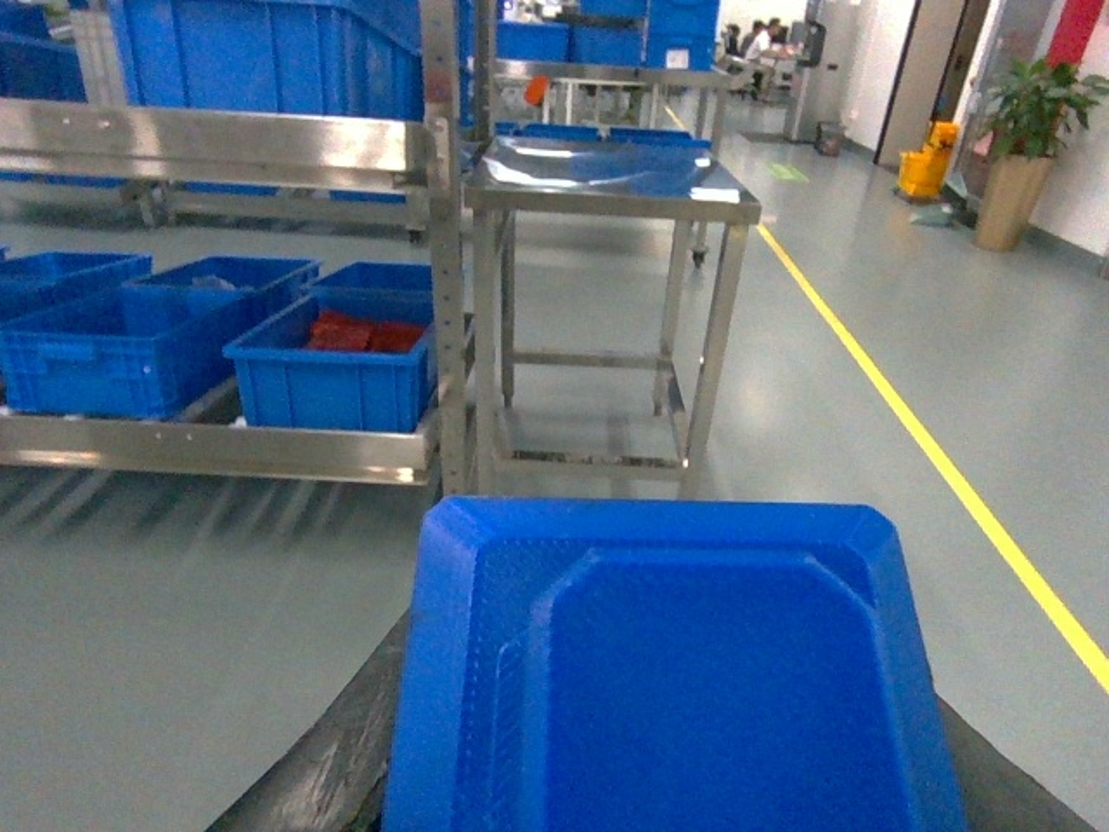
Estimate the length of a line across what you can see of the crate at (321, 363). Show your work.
Actual span ~ 37.0 cm
Opposite edges: (234, 363), (435, 363)
Span in pixels = 435 - 234 = 201 px
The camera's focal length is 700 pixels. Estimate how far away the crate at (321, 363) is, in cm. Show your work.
Distance from the camera = focal length * actual span / span in pixels = 700 * 37.0 / 201 = 128.9 cm
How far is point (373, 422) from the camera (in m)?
1.328
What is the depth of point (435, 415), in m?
1.414
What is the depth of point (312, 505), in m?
1.713
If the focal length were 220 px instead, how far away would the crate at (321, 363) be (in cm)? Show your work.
Distance from the camera = focal length * actual span / span in pixels = 220 * 37.0 / 201 = 40.5 cm
